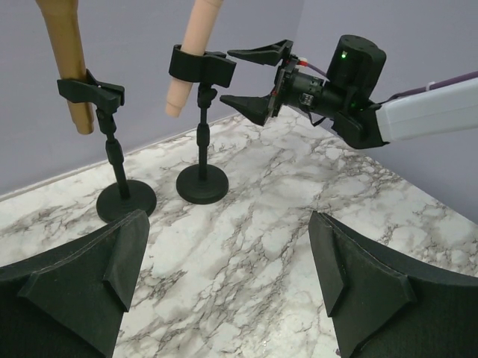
Operator: do i go right to grab the microphone near 205,11? Reply YES or NO.
Robot: NO
Operator: By how much should the gripper move forward to bring its tips level with the microphone near 205,11?
Robot: 33.8 centimeters
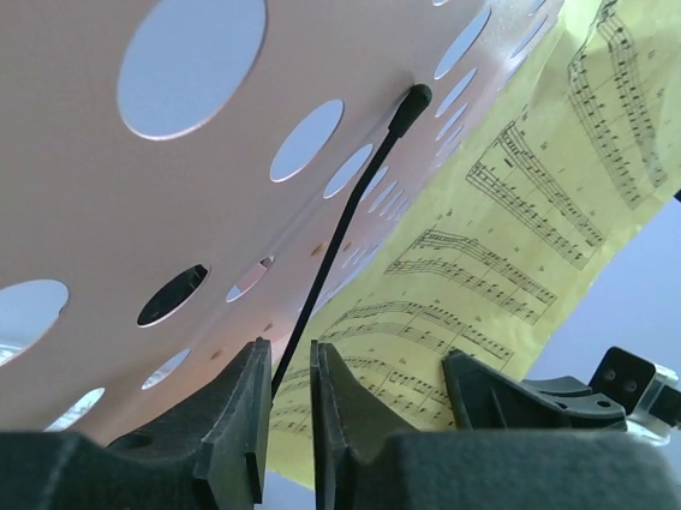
Operator: do i go right to grab the yellow page? Reply YES or NO.
Robot: YES
Operator: By how much should the gripper move forward to bring its tips level with the yellow page?
Robot: 7.5 centimeters
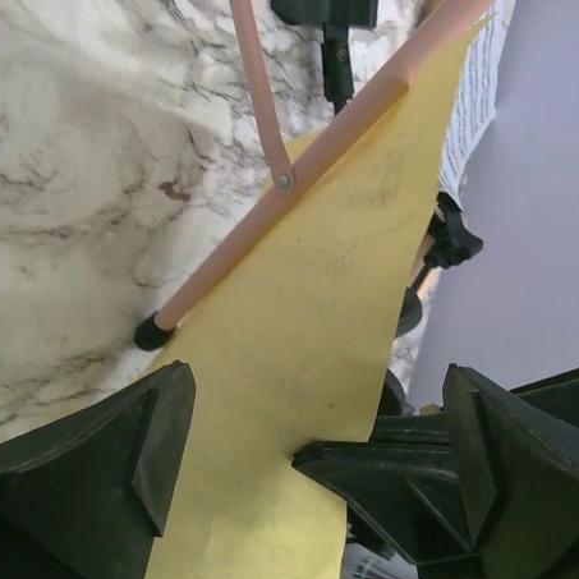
Operator: do i go right to grab the yellow page? Reply YES or NO.
Robot: NO
Operator: By how much should the gripper move forward to bring its tips level with the yellow page?
Robot: 2.2 centimeters
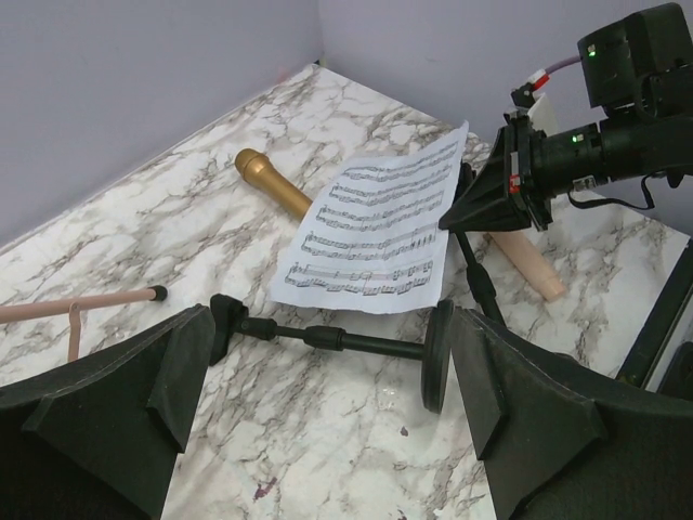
Operator: do i go right to grab the white page? Reply YES or NO.
Robot: YES
Operator: By how much should the gripper move forward to bring its tips level with the white page?
Robot: 26.6 centimeters
